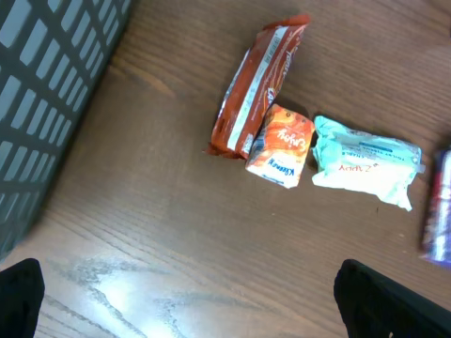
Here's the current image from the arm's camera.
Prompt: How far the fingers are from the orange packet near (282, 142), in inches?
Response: 9.4 inches

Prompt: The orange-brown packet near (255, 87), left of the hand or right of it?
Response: right

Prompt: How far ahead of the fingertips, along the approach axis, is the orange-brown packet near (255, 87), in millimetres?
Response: 246 millimetres

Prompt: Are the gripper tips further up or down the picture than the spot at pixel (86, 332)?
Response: up

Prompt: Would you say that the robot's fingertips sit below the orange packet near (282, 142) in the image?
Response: yes

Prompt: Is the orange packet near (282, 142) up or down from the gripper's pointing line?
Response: down

